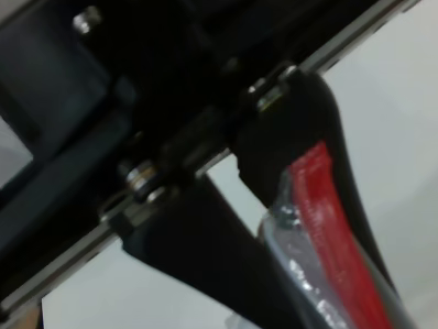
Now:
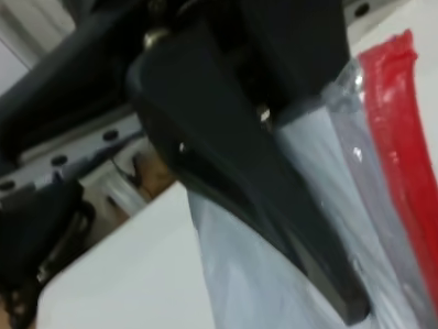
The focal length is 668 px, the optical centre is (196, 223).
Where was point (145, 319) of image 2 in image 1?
[150, 287]
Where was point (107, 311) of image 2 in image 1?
[111, 285]
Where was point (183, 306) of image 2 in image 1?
hidden
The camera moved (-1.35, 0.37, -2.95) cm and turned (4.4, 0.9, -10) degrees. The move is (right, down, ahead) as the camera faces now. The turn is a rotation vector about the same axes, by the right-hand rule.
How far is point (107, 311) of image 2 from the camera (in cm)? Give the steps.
Match in image 1: (111, 285)
Lens distortion: small
With the camera's turn undone = (111, 285) rotated by (-4.4, -0.9, 10) degrees = (85, 320)
Disparity in x = 85 - 107 = -22 px
Pixels from centre = 85 - 196 = -111 px
Depth = (focal length * move right - pixels from centre * move ahead) / disparity = (668 * (-1.35) - (-111) * (-2.95)) / (-22) = (-901.8 - 327.45) / (-22) = -1229.25 / (-22) = 55.9 cm
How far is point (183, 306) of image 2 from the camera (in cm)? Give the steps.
Match in image 1: hidden, so can't triangulate
Depth by eye ≈ 49.1 cm
